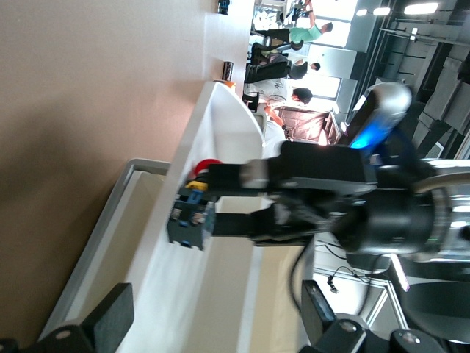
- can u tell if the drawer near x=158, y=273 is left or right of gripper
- left
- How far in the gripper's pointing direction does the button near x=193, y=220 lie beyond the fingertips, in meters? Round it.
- 0.06 meters
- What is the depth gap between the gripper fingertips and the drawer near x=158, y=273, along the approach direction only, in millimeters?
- 60 millimeters
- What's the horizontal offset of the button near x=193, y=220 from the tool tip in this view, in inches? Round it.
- left by 1 inch
